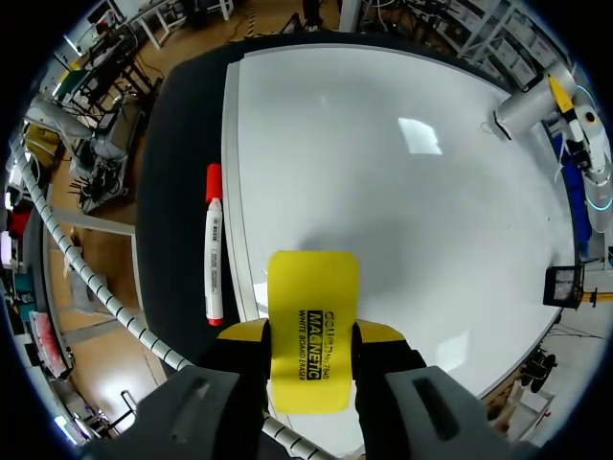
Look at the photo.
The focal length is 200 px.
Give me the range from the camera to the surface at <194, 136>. Roughly 18.1 cm from the viewpoint.
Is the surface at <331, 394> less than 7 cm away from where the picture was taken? Nope.
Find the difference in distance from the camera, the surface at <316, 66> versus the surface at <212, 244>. It's 3.3 cm farther away.
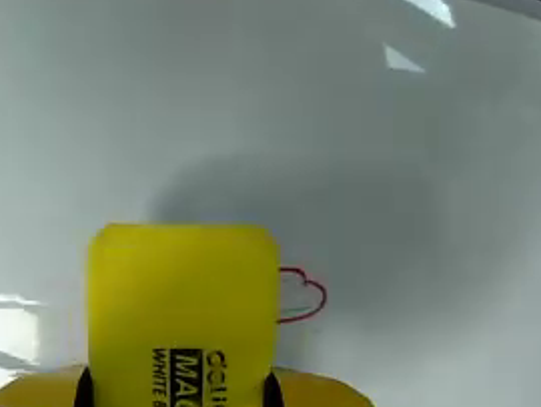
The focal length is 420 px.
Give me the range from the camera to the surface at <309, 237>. Roughly 16.8 cm from the viewpoint.
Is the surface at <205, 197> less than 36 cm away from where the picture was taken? Yep.
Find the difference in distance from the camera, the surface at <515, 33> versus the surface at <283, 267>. It's 4.0 cm farther away.
